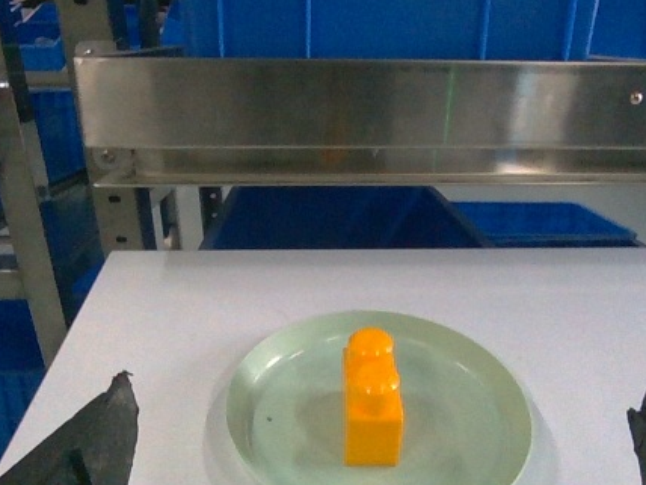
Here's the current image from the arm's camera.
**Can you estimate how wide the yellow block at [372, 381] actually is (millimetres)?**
about 30 millimetres

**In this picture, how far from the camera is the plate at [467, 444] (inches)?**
about 14.1 inches

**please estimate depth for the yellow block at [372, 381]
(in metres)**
about 0.323 metres

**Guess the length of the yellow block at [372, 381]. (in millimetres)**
about 76 millimetres

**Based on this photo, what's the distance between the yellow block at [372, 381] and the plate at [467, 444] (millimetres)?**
about 80 millimetres

